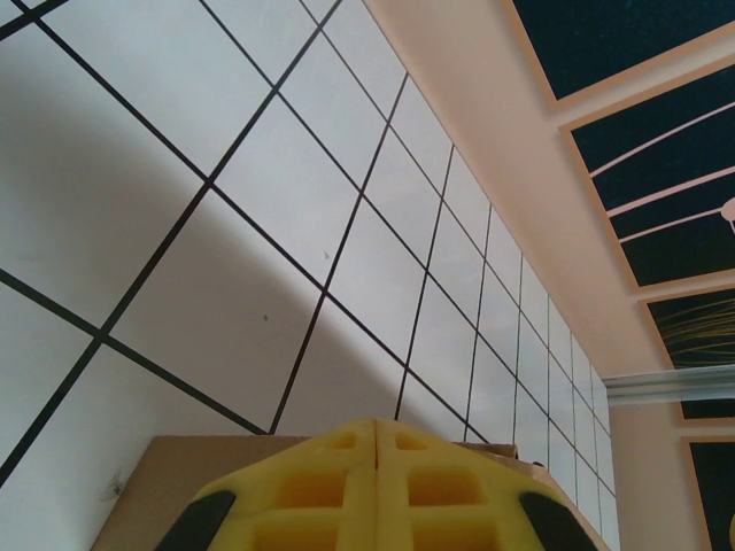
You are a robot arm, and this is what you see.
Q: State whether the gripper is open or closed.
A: It is closed.
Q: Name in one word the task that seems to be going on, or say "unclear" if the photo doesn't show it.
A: Unclear
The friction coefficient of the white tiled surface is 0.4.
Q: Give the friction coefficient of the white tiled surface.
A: 0.4
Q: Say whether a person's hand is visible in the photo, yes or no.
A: No, none is visible.
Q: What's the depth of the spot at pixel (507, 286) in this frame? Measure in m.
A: Roughly 0.562 metres.
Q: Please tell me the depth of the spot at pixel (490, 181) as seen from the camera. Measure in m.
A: Roughly 0.597 metres.
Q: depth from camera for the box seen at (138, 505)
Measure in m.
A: Roughly 0.171 metres.
